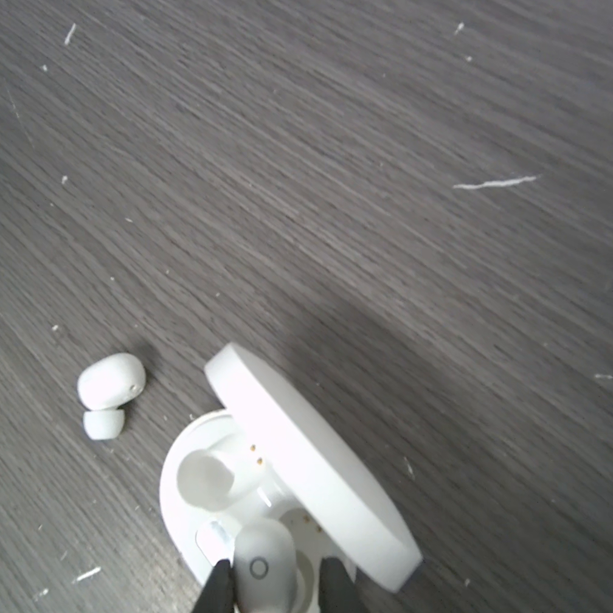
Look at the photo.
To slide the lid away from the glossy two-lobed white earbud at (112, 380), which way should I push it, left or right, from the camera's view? right
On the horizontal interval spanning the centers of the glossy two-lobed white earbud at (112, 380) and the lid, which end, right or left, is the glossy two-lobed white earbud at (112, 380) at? left
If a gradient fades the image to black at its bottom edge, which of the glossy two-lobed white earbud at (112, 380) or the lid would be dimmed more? the lid
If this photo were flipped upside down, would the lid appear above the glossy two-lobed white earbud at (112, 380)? yes
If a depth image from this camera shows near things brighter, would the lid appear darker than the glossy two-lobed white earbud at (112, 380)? no
